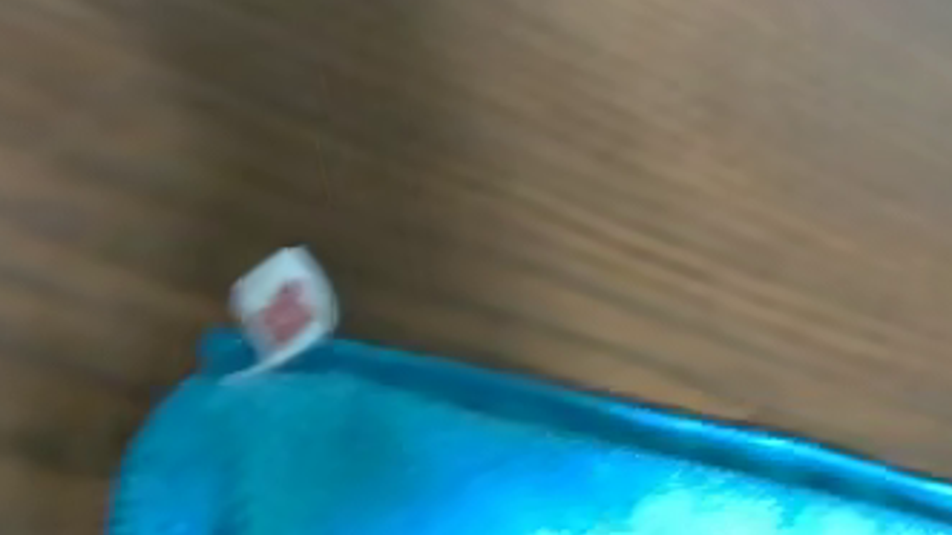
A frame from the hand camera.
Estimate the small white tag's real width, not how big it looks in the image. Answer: 0.018 m
